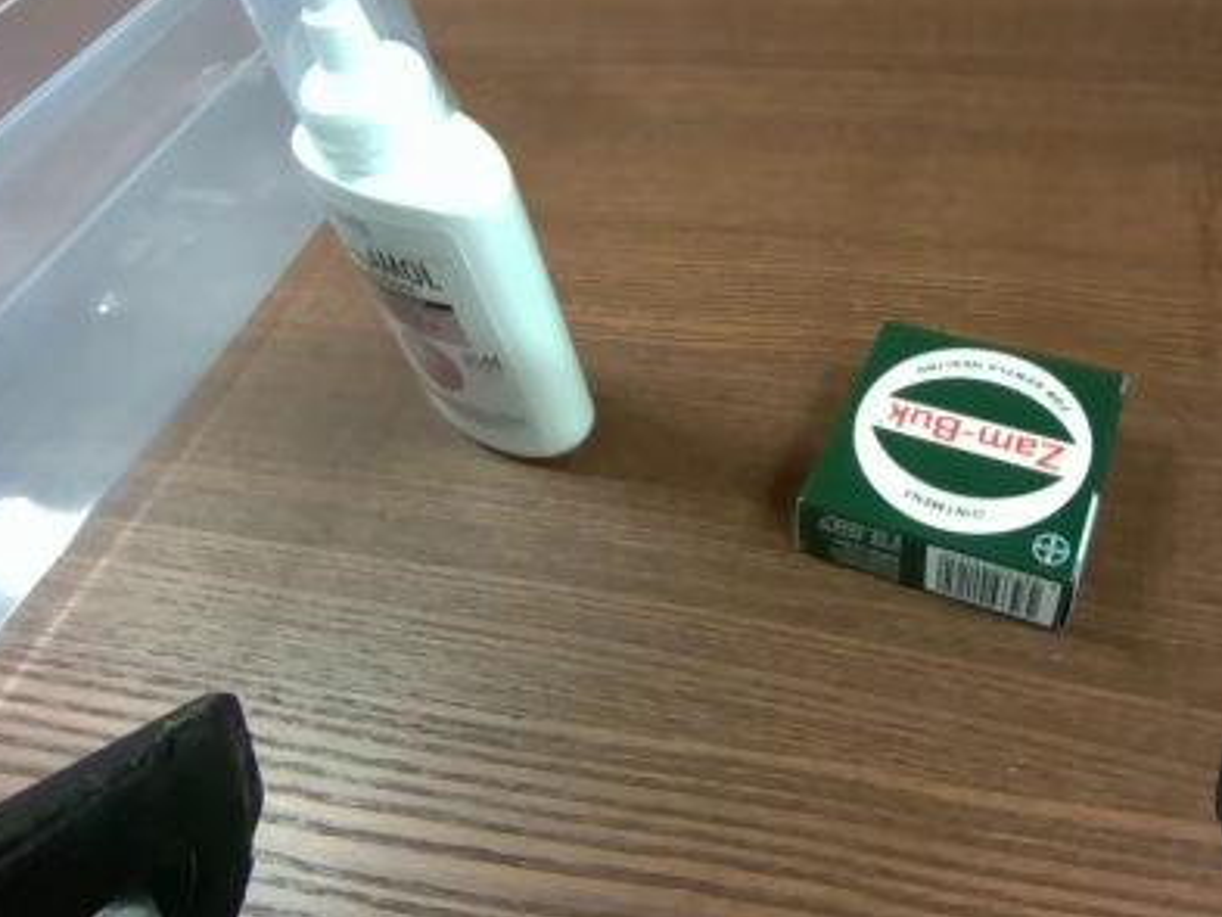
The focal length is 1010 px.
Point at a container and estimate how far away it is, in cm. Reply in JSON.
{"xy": [51, 212], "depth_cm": 25.0}
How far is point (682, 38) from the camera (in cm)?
42.6
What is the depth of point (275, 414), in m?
0.304
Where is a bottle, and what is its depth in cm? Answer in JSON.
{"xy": [405, 166], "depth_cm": 21.0}
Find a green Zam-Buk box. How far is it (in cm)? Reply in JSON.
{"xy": [949, 495], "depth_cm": 23.4}
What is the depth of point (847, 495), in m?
0.238
